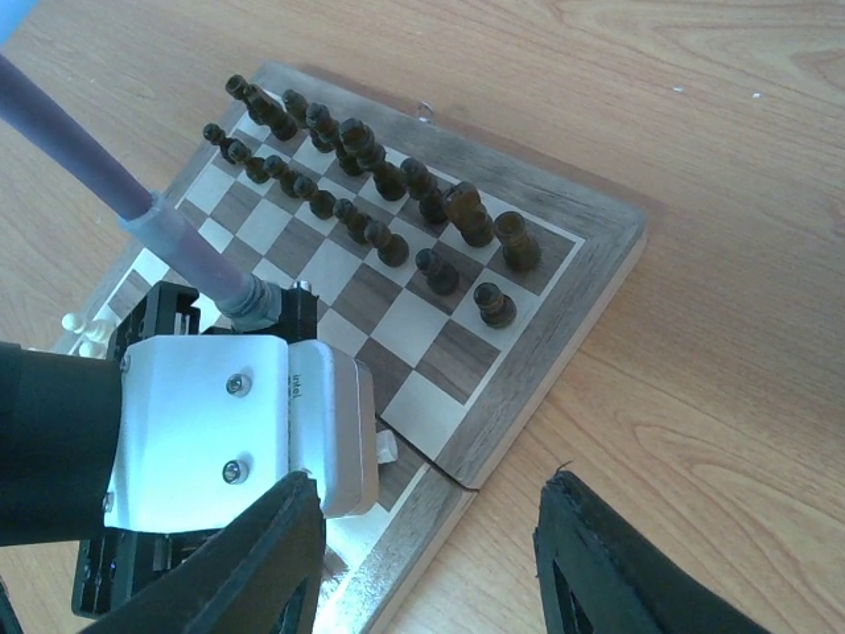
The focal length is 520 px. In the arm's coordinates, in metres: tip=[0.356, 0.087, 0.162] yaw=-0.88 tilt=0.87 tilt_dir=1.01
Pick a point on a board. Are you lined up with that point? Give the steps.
Board: pixel (462, 383)
Going straight down, the gripper lands at: (550, 509)
Error right in the image ~ -0.031 m
Error up in the image ~ 0.053 m
Image right, in the arm's axes = (cos(yaw), sin(yaw)) = (cos(-0.88), sin(-0.88)) = (0.637, -0.771)
Image up, in the arm's axes = (-sin(yaw), cos(yaw)) = (0.771, 0.637)
Move = error right * image right + error up * image up = -0.031 * (0.637, -0.771) + 0.053 * (0.771, 0.637) = (0.021, 0.058) m
Goal = tip + move = (0.356, 0.087) + (0.021, 0.058) = (0.377, 0.145) m
Length of the move = sqrt(0.021**2 + 0.058**2) = 0.062 m
Lined up (within 0.02 m)? 0.062 >= 0.02, so no
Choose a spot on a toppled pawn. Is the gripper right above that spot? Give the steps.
Toppled pawn: pixel (497, 307)
Going straight down, the gripper lands at: (550, 509)
Error right in the image ~ -0.010 m
Error up in the image ~ 0.079 m
Image right, in the arm's axes = (cos(yaw), sin(yaw)) = (cos(-0.88), sin(-0.88)) = (0.637, -0.771)
Image up, in the arm's axes = (-sin(yaw), cos(yaw)) = (0.771, 0.637)
Move = error right * image right + error up * image up = -0.010 * (0.637, -0.771) + 0.079 * (0.771, 0.637) = (0.055, 0.058) m
Goal = tip + move = (0.356, 0.087) + (0.055, 0.058) = (0.411, 0.145) m
Length of the move = sqrt(0.055**2 + 0.058**2) = 0.080 m
Lined up (within 0.02 m)? 0.080 >= 0.02, so no
